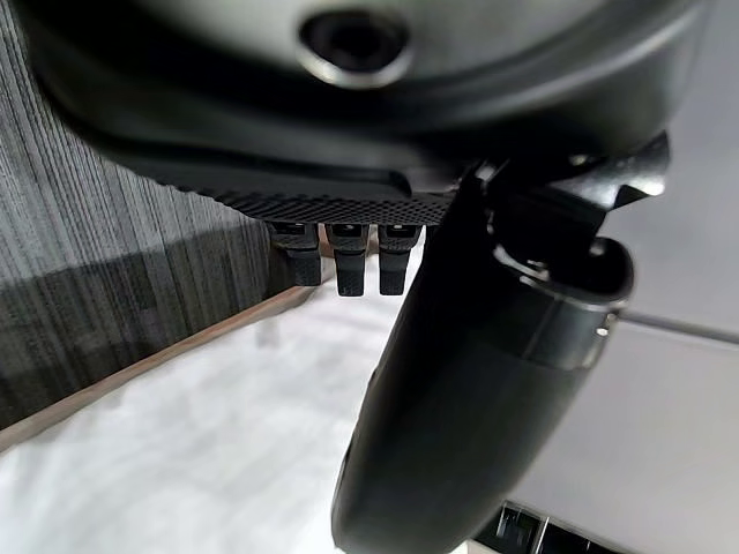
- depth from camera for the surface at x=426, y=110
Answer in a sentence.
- The surface at x=426, y=110 lies at roughly 4.7 cm from the camera.
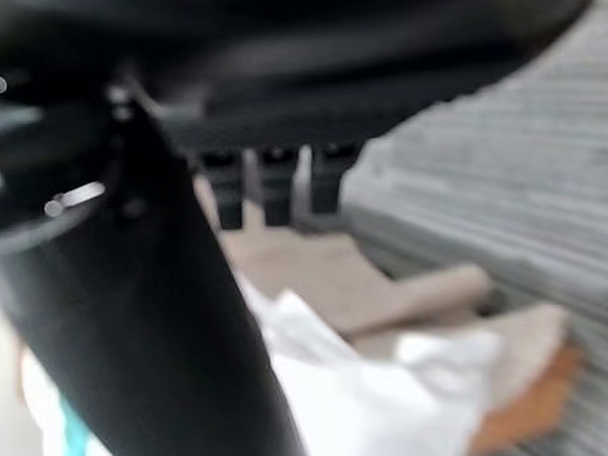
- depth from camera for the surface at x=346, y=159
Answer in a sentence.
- The surface at x=346, y=159 lies at roughly 12.8 cm from the camera.
